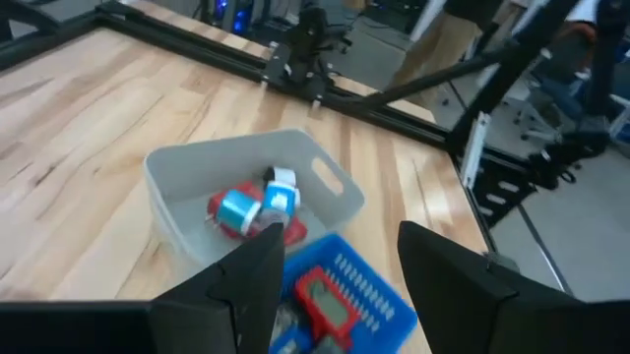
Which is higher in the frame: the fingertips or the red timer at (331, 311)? In the frame, the fingertips appear higher than the red timer at (331, 311).
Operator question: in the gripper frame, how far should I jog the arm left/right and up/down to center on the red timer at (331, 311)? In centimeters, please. Shift 0.2 centimeters to the right and 15.8 centimeters down.
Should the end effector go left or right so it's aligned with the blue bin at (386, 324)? Right!
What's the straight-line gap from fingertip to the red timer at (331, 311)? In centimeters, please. About 21.0 centimeters from the red timer at (331, 311).
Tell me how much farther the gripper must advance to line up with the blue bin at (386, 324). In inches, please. About 5.7 inches.
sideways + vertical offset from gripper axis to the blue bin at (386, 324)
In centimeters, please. The alignment correction needed for the blue bin at (386, 324) in the tool frame is 5.6 centimeters to the right and 18.1 centimeters down.
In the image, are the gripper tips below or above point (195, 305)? The gripper tips appear above point (195, 305) in the image.
